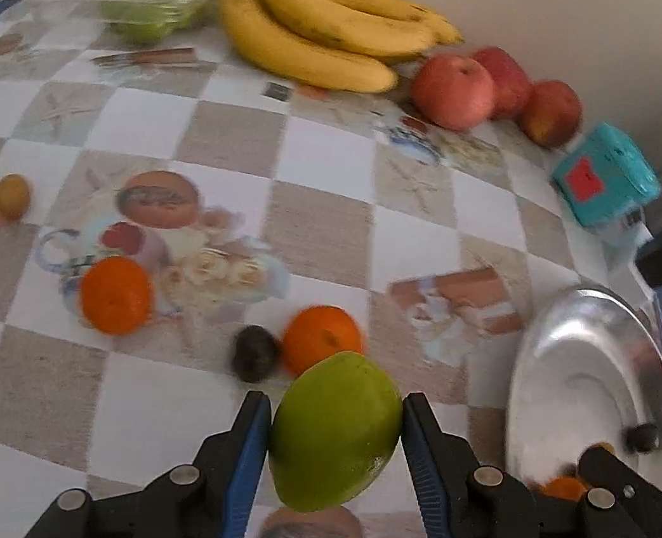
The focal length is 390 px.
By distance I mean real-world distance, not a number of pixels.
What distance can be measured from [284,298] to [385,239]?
3.07 inches

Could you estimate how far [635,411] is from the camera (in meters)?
0.251

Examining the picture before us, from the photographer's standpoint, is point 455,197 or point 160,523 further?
point 455,197

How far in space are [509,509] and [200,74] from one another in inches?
12.64

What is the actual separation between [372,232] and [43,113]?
0.255m

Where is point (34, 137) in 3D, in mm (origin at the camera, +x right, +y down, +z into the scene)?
(-204, -96, 202)

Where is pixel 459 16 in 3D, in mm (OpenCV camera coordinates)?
(140, -282, 351)

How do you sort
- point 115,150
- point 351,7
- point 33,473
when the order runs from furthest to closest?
point 351,7
point 115,150
point 33,473

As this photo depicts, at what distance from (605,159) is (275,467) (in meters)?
0.367

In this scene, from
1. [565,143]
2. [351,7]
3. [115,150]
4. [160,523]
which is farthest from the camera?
[565,143]

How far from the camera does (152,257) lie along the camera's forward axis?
196 mm

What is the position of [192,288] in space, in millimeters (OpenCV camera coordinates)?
(-72, 9, 195)

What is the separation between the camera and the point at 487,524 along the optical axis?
0.063 metres

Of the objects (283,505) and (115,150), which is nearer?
(283,505)

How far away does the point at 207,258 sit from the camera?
0.205 meters

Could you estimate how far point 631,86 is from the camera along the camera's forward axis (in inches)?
14.55

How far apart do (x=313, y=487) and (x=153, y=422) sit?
3.77 inches

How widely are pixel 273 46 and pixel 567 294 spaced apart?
11.20 inches

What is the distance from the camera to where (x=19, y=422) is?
13.4cm

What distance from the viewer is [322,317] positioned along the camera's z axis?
0.575ft

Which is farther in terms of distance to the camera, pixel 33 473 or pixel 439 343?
pixel 439 343

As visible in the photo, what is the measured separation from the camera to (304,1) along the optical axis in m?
0.252

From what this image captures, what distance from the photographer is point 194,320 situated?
18.8 cm
